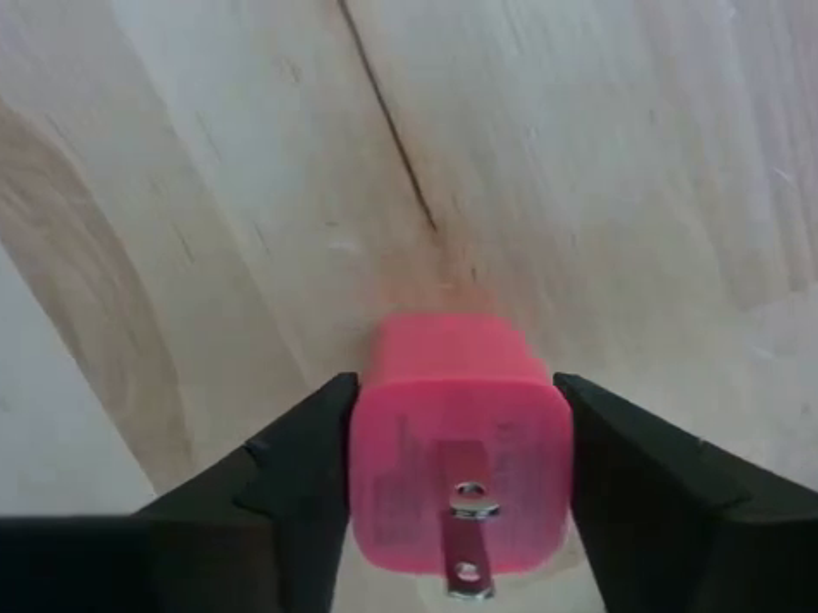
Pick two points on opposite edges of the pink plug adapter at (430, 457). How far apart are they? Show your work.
Actual size ≈ 3.2 cm
Edges: (350, 457), (570, 457)
Size in the image = 570 - 350 = 220 px
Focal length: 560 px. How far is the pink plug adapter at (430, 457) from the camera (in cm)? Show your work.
Depth = focal length × actual size / size in the image = 560 × 3.2 / 220 = 8.1 cm
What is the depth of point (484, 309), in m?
0.116
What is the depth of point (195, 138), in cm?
11.0
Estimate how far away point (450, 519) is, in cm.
7.7
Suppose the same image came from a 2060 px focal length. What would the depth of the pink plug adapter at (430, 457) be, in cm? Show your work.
Depth = focal length × actual size / size in the image = 2060 × 3.2 / 220 = 30.0 cm
